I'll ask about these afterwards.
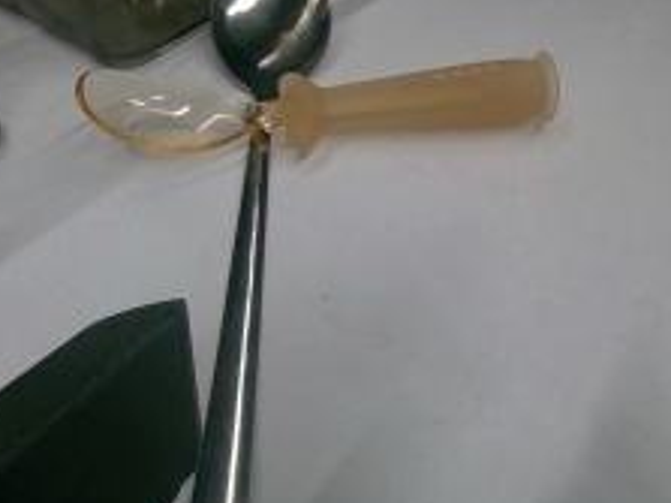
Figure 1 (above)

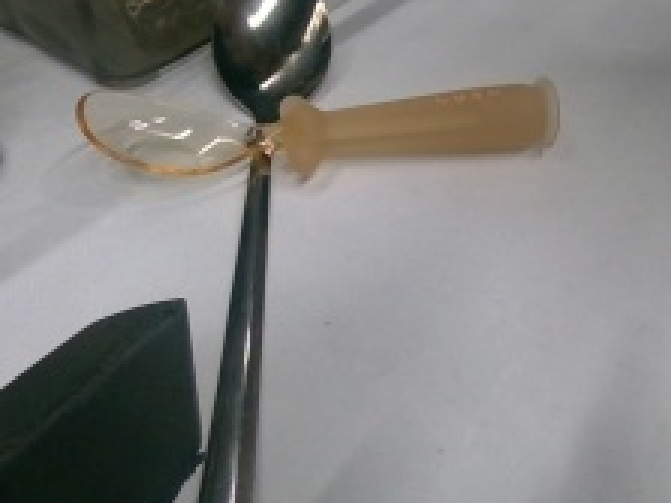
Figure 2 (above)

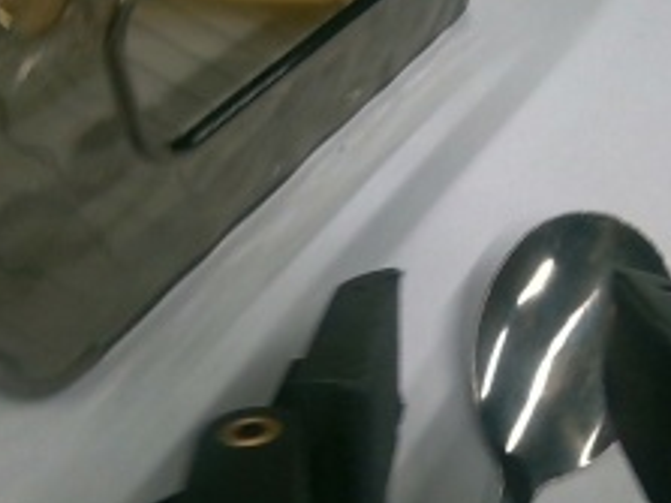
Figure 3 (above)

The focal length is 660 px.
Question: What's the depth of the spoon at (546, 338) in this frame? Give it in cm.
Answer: 11.1 centimetres

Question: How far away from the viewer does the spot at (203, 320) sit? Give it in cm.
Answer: 13.0 centimetres

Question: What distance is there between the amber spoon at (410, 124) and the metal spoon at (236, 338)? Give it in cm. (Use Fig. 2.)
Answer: 8.1 centimetres

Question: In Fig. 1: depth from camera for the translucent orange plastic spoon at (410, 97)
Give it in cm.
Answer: 18.9 centimetres

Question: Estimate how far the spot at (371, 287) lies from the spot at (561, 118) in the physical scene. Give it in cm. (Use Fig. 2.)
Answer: 9.7 centimetres

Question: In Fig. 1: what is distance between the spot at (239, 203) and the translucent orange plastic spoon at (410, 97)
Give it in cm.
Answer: 5.8 centimetres

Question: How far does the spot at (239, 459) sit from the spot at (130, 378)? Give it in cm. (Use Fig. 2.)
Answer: 6.4 centimetres

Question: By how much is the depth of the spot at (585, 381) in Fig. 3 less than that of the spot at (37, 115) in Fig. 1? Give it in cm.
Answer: 9.3 centimetres

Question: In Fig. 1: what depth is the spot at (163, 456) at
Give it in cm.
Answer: 8.2 centimetres

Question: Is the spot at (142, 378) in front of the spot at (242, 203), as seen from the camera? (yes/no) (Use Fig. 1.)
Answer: yes

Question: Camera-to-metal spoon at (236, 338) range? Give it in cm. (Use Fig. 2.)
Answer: 15.0 centimetres

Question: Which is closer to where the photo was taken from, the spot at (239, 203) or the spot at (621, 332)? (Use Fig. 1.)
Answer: the spot at (621, 332)

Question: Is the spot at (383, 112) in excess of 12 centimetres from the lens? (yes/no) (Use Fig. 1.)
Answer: yes

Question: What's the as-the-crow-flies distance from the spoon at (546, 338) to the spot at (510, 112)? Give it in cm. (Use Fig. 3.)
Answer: 7.5 centimetres

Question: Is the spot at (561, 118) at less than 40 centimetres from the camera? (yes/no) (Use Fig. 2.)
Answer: yes

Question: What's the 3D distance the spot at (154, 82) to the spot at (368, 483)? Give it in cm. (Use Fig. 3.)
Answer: 11.8 centimetres

